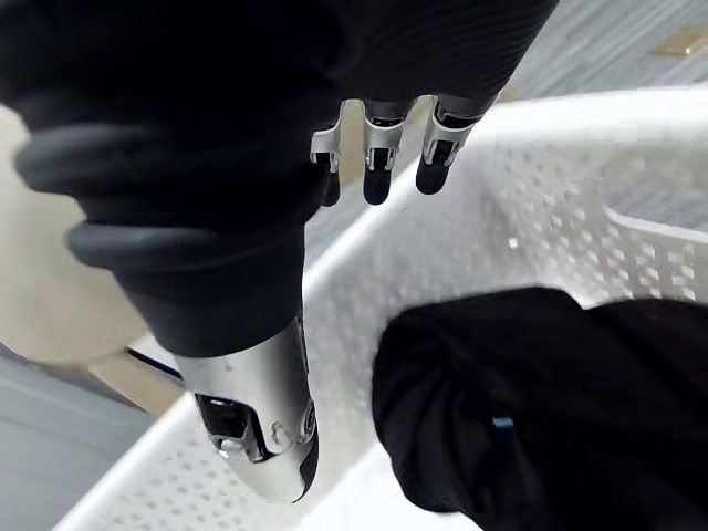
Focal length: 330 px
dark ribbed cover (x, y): (187,144)
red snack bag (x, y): can't see any red snack bag
